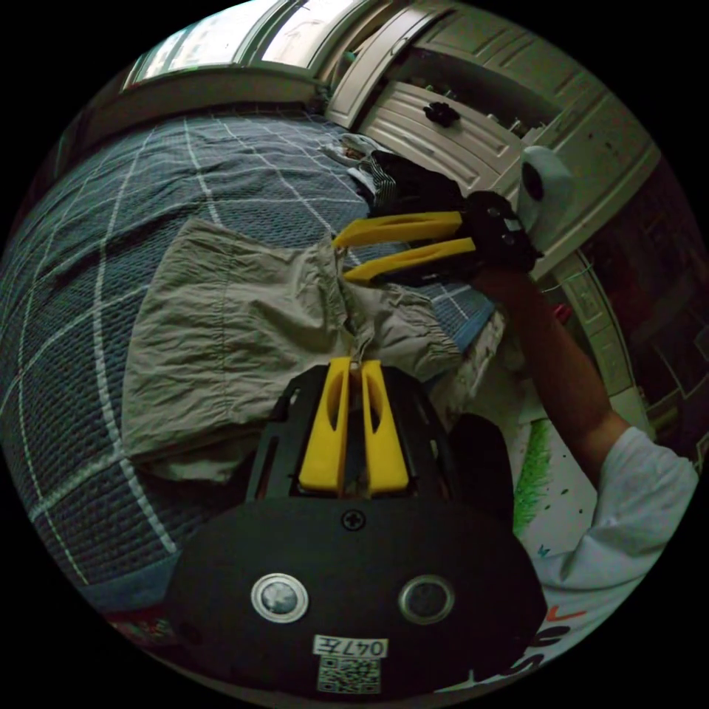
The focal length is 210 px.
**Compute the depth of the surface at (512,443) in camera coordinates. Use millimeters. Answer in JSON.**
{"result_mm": 1201}

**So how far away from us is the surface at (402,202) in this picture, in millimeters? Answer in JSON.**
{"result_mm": 439}

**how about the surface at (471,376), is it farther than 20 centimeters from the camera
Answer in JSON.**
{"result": true}

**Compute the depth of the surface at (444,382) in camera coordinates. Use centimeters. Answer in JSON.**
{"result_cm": 34.1}

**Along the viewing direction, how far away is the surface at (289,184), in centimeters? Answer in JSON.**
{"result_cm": 40.3}

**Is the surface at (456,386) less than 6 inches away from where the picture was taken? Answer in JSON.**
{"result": false}

